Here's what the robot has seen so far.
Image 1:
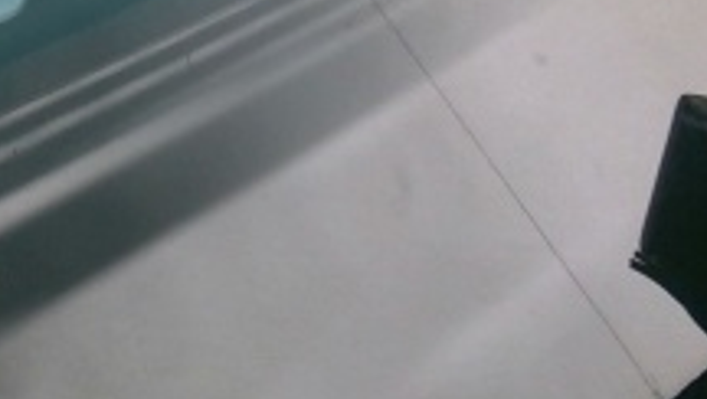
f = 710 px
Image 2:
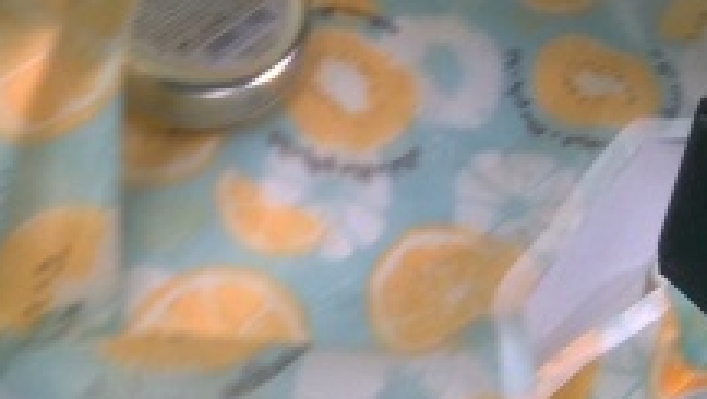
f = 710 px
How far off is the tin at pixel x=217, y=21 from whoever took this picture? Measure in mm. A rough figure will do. 198
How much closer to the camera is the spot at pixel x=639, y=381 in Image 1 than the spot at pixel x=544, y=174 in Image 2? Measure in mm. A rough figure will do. 99
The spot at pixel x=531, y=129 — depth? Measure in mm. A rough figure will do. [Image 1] 151
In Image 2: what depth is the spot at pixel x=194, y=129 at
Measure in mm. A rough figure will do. 206
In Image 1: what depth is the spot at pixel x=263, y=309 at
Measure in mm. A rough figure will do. 123
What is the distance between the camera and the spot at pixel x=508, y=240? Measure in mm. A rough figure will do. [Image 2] 225
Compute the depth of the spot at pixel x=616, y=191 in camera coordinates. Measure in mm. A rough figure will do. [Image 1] 152
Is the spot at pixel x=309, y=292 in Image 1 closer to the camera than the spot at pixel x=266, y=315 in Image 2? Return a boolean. true
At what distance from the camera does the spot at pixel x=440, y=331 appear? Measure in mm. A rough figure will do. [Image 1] 131
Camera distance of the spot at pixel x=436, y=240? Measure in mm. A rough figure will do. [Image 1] 137
